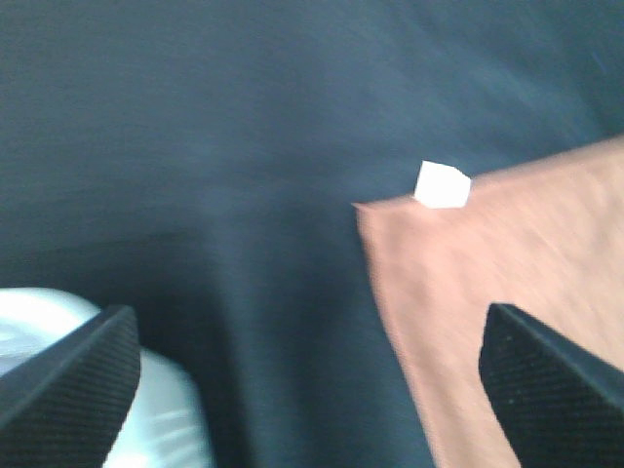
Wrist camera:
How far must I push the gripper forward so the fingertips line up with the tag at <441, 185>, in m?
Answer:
0.294
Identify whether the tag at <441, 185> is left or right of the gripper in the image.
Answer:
right
